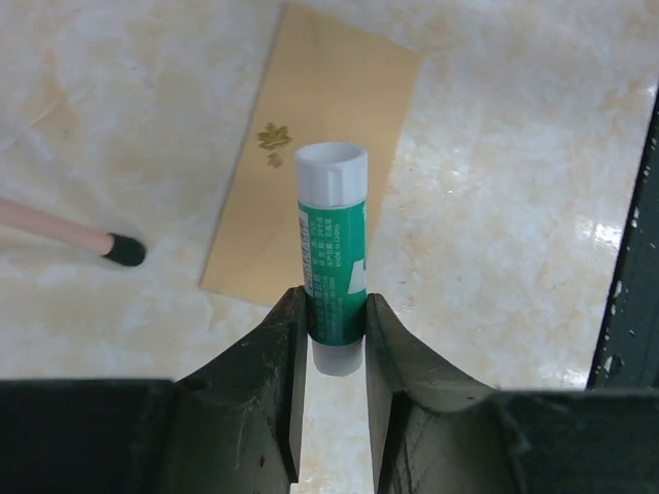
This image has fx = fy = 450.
What distance is the green glue stick seen at (334, 247) from the camera at? Measure in meters. Leave out the unit. -> 0.122
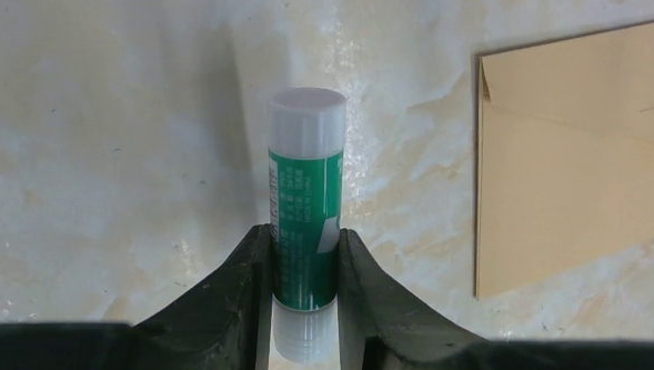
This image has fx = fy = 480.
What distance is the shut envelope seen at (602, 159) from the camera at? Measure in meters. Leave out the unit. -> 0.221
